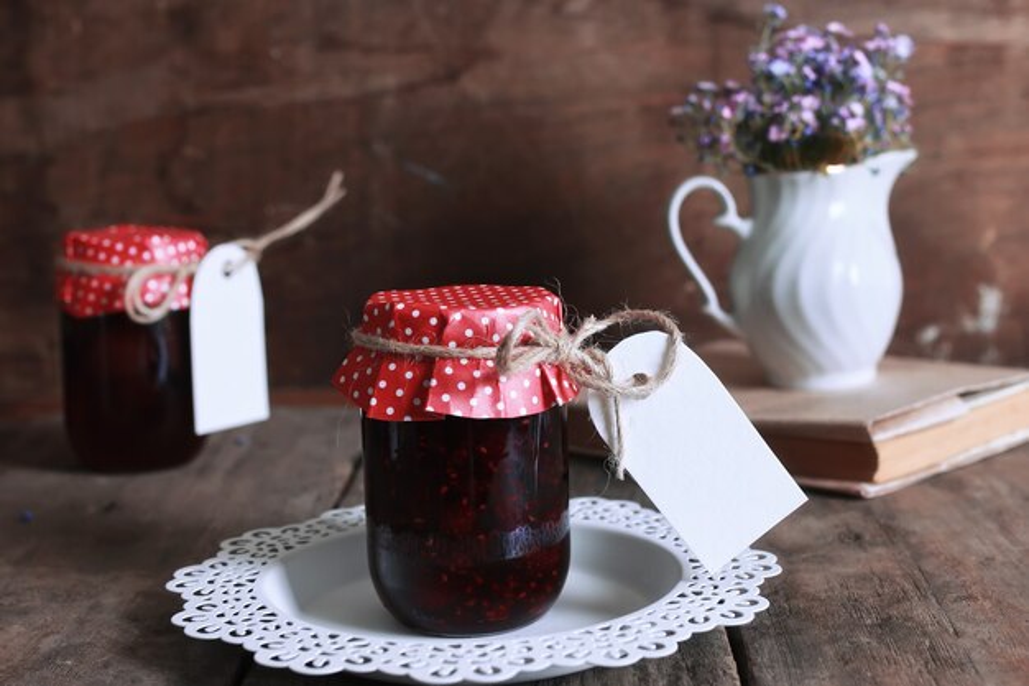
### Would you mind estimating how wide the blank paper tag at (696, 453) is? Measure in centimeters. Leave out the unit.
4.3

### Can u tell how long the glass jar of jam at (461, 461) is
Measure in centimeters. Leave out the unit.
11.6

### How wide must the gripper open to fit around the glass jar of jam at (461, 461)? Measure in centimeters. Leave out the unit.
6.8

